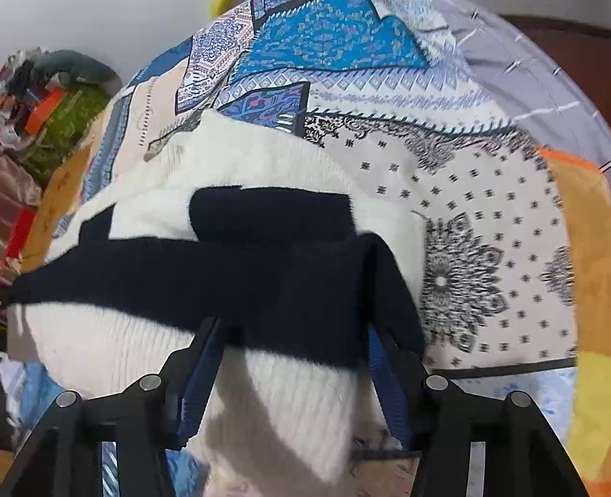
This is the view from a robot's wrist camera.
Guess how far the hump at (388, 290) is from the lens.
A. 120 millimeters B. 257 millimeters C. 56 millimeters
A
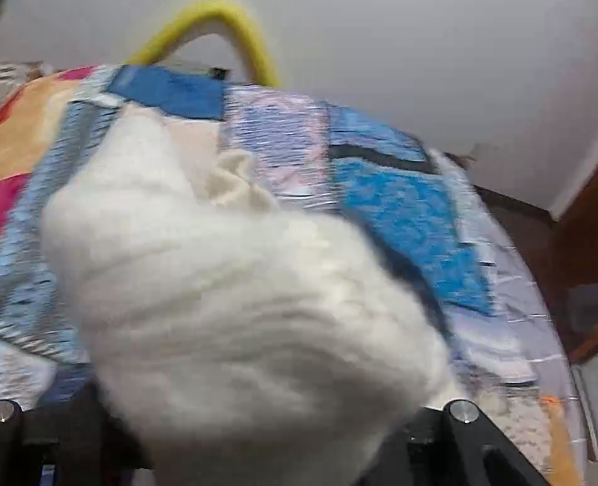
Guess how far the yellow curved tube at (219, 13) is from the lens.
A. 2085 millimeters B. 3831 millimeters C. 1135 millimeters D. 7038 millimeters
C
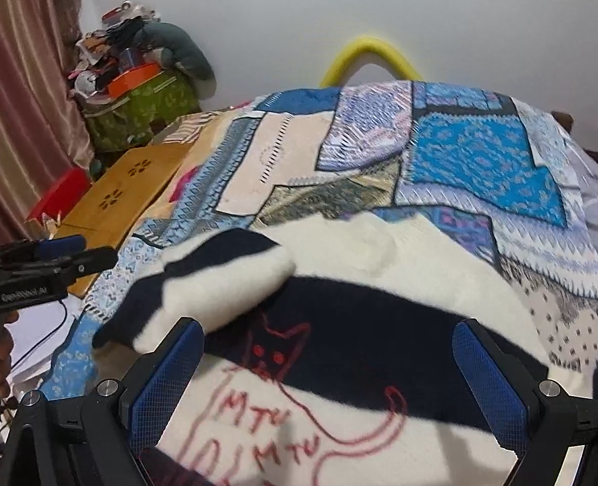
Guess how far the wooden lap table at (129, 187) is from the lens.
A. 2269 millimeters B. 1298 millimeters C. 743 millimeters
C
